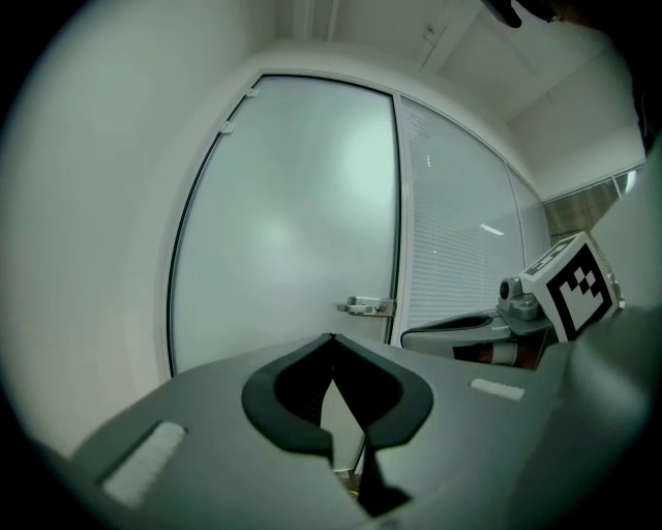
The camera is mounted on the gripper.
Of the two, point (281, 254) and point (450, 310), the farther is point (450, 310).
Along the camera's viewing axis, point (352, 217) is 53.0 centimeters out.
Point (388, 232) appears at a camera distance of 54.6 centimeters.
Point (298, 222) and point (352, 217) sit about 18.5 centimeters from each other.
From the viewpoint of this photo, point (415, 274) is 54.2 centimeters away.
